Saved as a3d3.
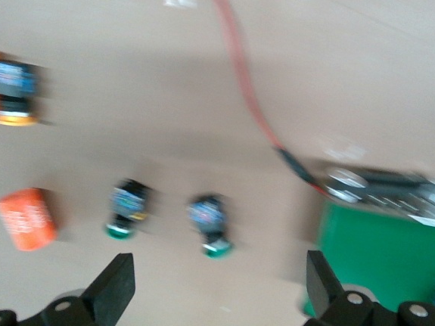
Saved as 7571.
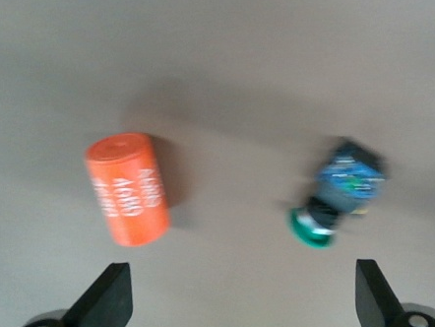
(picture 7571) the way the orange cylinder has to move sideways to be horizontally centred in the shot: right.
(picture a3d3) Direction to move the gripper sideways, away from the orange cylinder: right.
